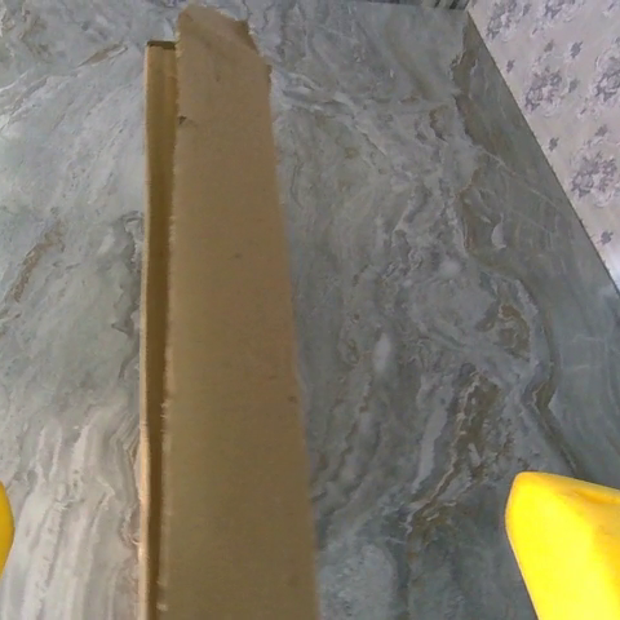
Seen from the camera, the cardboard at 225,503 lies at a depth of 15.3 centimeters.
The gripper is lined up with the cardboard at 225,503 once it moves 1.0 centimeters to the left and 4.7 centimeters down.
